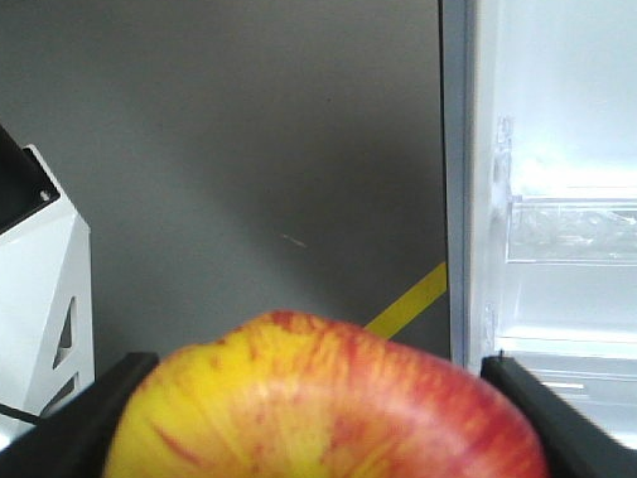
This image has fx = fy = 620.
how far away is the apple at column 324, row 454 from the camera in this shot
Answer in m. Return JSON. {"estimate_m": 0.079}
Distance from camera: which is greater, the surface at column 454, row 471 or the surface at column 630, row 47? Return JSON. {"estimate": "surface at column 630, row 47"}
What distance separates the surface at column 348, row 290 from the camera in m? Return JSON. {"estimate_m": 1.280}
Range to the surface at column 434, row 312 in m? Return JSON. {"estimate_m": 1.220}
